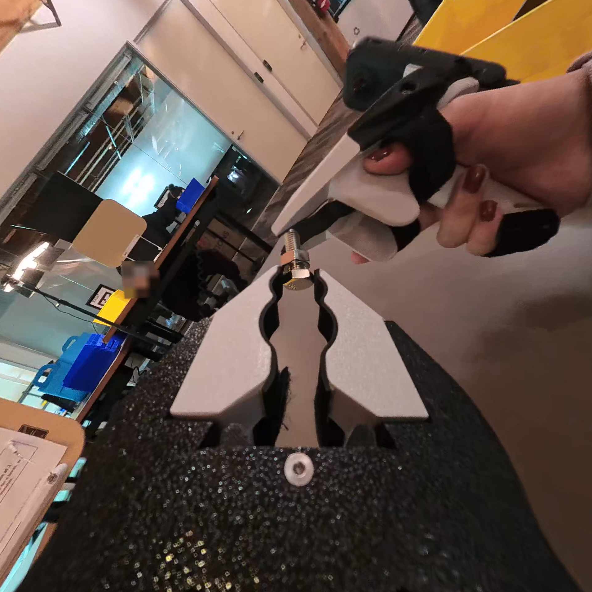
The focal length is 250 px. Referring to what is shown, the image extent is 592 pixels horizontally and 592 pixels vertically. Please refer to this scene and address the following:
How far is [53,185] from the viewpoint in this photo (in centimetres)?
114.5

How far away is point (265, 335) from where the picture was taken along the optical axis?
101mm

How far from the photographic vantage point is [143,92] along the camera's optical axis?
3.199m

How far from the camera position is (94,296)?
2.160m

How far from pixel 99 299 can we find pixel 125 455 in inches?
106.54

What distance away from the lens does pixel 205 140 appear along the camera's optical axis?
357.2 cm

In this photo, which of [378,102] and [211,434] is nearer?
[211,434]

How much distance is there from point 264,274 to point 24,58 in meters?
4.463

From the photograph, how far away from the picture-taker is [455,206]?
0.146 metres

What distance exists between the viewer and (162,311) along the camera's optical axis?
13.074ft

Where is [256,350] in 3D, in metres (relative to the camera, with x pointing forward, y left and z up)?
(0.082, 0.013, -0.018)

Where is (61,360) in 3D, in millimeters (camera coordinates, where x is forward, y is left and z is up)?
(1673, 1568, -429)

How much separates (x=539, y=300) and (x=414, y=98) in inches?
6.61

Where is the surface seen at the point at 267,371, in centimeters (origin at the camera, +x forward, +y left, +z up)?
(7.4, 0.8, -2.3)

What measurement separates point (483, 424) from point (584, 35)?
31.6 centimetres

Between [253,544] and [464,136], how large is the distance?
0.622 feet

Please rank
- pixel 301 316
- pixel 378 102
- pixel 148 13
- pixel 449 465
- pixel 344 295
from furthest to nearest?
pixel 148 13 → pixel 301 316 → pixel 378 102 → pixel 344 295 → pixel 449 465

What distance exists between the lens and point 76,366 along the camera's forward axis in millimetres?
1474

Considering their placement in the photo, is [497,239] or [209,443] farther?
[497,239]

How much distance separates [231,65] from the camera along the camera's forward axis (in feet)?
11.629

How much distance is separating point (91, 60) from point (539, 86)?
14.608 feet

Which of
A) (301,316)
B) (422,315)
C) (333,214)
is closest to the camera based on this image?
(333,214)

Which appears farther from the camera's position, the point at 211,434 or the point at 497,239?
the point at 497,239
